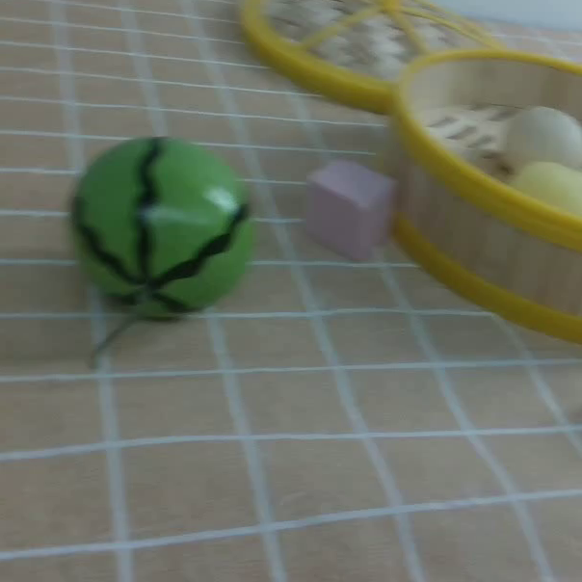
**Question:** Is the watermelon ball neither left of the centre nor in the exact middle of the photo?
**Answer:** no

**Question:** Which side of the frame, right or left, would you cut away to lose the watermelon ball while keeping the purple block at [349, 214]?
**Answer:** left

